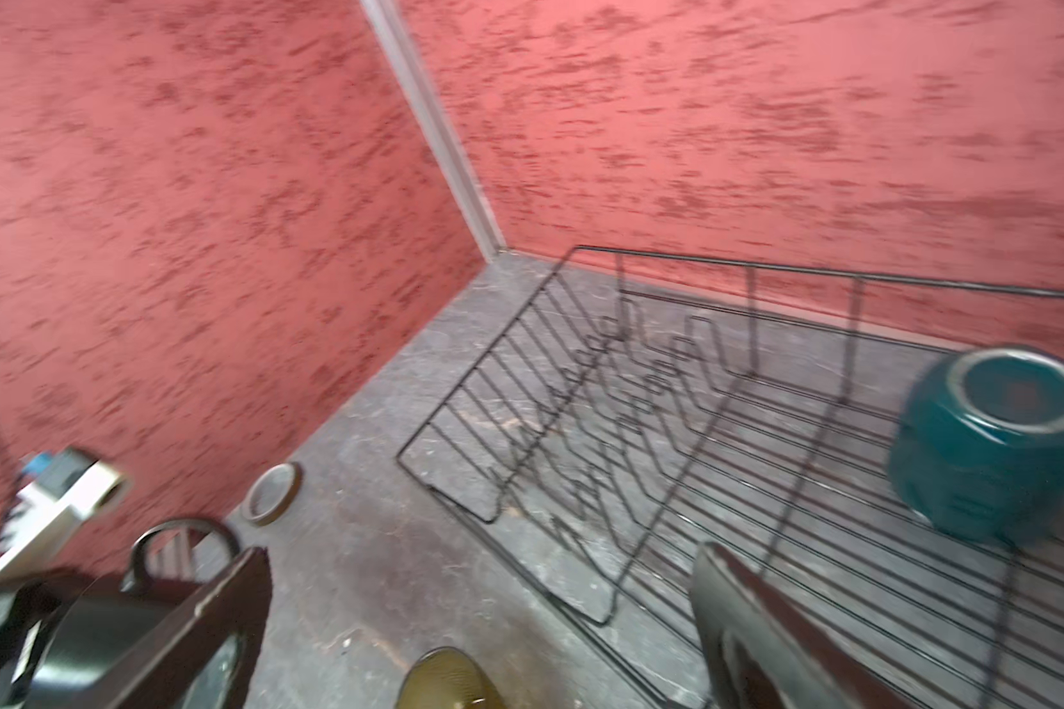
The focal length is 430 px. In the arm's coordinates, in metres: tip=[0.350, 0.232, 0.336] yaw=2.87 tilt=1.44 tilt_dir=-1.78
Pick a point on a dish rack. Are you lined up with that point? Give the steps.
Dish rack: at (671, 412)
Spot straight below the gripper: below the picture
Gap right in the picture ~ 0.093 m
Gap up in the picture ~ 0.276 m
Picture right, in the arm's axes = (cos(yaw), sin(yaw)) = (cos(2.87), sin(2.87)) = (-0.963, 0.268)
Picture up, in the arm's axes = (-sin(yaw), cos(yaw)) = (-0.268, -0.963)
Move = gap right * picture right + gap up * picture up = 0.093 * (-0.963, 0.268) + 0.276 * (-0.268, -0.963) = (-0.164, -0.241) m
Goal = tip + move = (0.350, 0.232) + (-0.164, -0.241) = (0.186, -0.009) m
Distance to move = sqrt((-0.164)**2 + (-0.241)**2) = 0.292 m
Lined up (within 0.02 m)? 0.292 >= 0.02, so no
